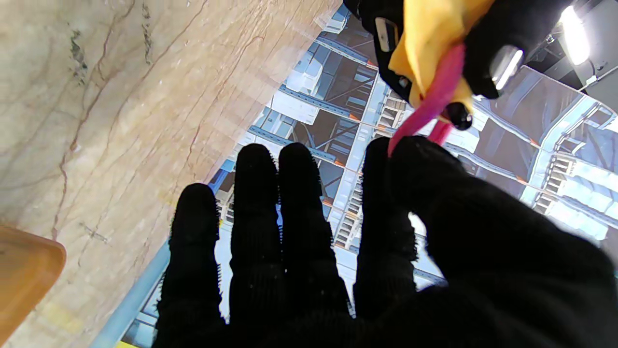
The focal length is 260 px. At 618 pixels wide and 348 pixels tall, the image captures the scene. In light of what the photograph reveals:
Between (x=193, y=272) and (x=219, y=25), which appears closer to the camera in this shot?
(x=193, y=272)

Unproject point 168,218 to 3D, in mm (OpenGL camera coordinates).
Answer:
(-213, -68, -399)

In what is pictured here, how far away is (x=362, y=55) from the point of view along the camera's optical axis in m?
0.778

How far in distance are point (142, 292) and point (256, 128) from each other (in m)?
0.365

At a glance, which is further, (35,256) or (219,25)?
(219,25)

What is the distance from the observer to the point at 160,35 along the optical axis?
205mm

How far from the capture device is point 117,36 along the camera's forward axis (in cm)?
17.1

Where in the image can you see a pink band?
(430, 106)

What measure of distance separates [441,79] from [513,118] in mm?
898

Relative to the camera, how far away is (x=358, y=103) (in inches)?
26.60

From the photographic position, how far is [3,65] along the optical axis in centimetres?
12.1

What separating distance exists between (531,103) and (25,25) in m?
1.140

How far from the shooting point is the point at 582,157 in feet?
2.512

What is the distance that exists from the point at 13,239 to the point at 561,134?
3.842 feet

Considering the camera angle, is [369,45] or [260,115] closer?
[260,115]

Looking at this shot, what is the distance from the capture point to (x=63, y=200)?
0.637 feet

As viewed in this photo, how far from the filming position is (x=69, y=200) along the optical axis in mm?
199

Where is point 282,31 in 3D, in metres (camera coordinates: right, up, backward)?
(-0.048, 0.255, -0.473)
